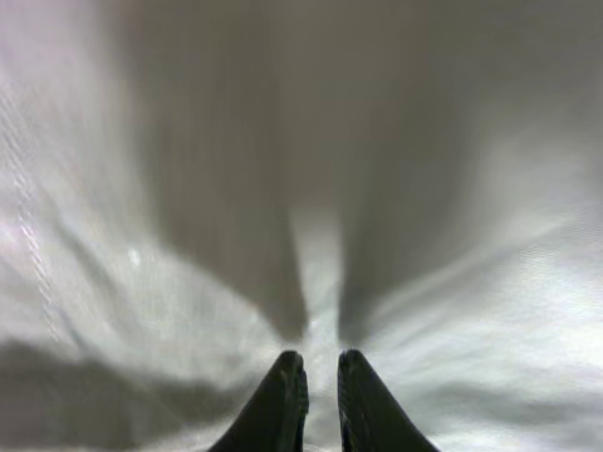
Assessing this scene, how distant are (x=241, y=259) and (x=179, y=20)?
50 mm

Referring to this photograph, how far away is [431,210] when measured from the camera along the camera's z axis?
3.47 inches

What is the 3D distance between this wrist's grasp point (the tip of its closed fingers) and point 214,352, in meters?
0.03

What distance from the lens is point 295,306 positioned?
0.10m

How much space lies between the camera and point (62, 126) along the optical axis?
0.272ft

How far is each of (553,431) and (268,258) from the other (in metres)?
0.11

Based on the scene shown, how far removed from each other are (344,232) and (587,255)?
0.06m

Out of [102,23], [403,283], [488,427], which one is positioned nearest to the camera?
[102,23]

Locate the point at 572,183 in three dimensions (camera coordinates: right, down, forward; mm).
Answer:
(58, -9, 84)

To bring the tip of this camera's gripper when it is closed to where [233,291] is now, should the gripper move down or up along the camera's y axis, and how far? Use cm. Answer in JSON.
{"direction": "up", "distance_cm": 1.8}

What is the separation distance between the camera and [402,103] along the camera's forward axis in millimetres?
78

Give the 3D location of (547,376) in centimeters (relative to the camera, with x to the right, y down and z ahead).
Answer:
(6.9, 4.2, 11.0)

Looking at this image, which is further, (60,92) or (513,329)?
(513,329)

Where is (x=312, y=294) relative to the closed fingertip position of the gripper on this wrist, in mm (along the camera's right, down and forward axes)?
(-1, -17, 5)

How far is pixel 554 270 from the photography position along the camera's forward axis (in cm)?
9.4

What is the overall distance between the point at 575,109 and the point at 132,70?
86 millimetres

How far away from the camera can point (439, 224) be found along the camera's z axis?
0.295 ft

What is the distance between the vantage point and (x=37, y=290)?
10.3cm

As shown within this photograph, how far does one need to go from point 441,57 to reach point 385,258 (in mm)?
44

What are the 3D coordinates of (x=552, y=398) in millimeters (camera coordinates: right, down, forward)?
(73, 51, 114)

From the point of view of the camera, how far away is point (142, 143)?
0.275 ft

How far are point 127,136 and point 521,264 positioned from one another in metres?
0.09

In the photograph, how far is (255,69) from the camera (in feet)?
0.25

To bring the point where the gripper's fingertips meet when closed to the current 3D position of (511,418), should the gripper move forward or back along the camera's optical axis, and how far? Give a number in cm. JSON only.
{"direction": "forward", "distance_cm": 2.4}

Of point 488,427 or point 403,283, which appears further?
point 488,427

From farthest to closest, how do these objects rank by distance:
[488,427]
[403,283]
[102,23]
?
1. [488,427]
2. [403,283]
3. [102,23]
